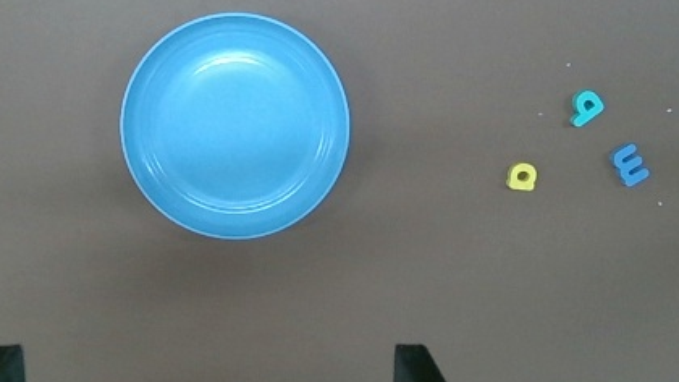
**Forward distance along the gripper's pointing direction, fingertips to the blue plate near (236, 114) in m? A rough figure will do.**
The blue plate near (236, 114) is 0.40 meters ahead.

**Check the wrist cam and decide if the hand goes up or down to aim at the blue plate near (236, 114).**
Up in the wrist-cam view.

